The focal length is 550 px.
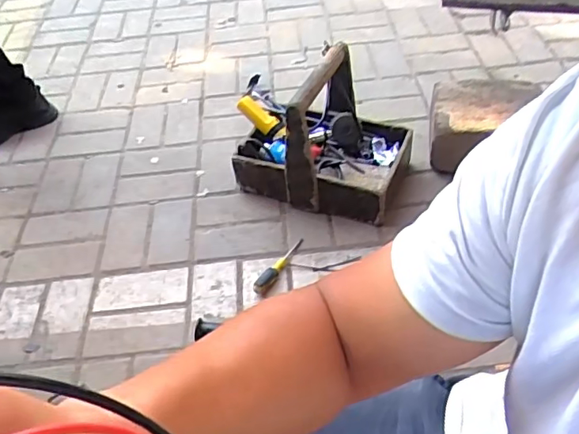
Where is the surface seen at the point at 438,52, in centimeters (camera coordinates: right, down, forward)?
(45.1, -49.6, 166.9)

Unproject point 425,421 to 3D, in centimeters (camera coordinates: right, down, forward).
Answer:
(13.0, 19.5, 52.7)

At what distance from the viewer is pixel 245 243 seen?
3.829ft

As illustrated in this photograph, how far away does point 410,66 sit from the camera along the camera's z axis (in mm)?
1617

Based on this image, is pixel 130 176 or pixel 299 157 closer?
pixel 299 157

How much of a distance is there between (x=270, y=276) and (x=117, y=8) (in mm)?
1445

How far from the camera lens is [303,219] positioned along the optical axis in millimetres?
1202

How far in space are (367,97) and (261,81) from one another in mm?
334

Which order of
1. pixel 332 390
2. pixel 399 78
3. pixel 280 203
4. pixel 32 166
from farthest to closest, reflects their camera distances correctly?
1. pixel 399 78
2. pixel 32 166
3. pixel 280 203
4. pixel 332 390

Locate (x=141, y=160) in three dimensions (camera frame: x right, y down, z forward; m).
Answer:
(-0.373, -0.143, 1.395)

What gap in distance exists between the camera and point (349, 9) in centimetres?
194.2

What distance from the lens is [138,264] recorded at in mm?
1143

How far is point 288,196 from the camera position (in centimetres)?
123.8

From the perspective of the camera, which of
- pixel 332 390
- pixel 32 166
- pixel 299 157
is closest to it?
pixel 332 390

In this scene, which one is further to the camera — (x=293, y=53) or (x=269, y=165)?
(x=293, y=53)

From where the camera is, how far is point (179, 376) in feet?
0.925

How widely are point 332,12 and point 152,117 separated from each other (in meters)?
0.837

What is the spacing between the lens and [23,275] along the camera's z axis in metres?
1.148

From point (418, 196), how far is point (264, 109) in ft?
1.380

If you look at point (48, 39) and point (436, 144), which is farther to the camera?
point (48, 39)

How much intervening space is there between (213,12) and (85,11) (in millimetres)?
474

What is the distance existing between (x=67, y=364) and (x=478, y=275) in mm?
889

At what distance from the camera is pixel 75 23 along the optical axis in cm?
196.5
